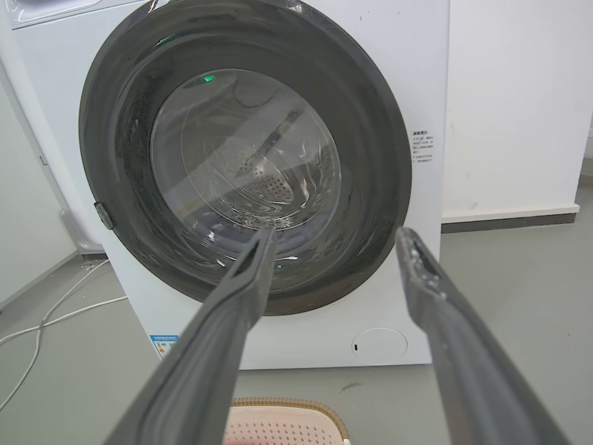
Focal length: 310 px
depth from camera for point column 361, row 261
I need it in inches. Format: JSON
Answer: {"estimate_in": 18.9}
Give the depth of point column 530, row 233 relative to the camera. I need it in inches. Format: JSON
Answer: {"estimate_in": 40.4}
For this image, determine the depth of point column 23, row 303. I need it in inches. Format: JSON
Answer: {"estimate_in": 48.6}
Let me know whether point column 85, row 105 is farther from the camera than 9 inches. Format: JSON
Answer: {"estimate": true}
